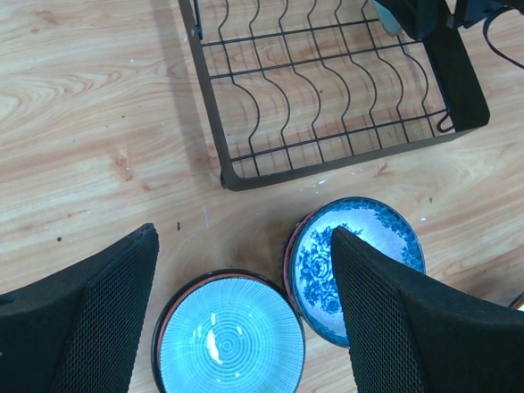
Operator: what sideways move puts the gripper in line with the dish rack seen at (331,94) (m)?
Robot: Right by 0.096 meters.
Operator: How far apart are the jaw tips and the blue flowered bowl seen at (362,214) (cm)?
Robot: 21.2 centimeters.
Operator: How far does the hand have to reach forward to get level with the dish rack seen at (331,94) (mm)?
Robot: 286 millimeters.
